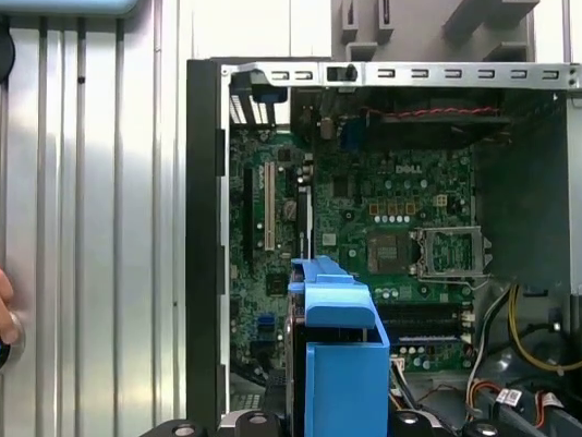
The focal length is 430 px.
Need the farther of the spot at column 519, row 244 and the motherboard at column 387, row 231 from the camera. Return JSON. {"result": "motherboard at column 387, row 231"}
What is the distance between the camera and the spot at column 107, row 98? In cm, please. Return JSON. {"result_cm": 45.7}
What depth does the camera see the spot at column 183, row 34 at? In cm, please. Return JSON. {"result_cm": 46.1}
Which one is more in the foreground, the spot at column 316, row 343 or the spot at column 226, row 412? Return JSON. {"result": "spot at column 316, row 343"}
